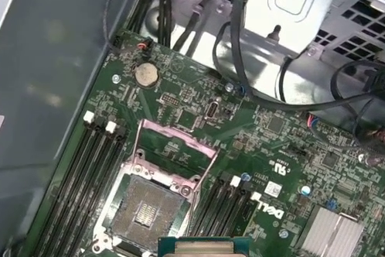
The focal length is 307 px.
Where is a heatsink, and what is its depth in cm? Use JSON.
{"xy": [332, 236], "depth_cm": 26.9}
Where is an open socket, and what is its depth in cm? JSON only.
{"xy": [146, 211], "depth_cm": 27.4}
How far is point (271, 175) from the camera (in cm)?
27.7
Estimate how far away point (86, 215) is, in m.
0.274
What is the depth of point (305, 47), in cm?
19.2
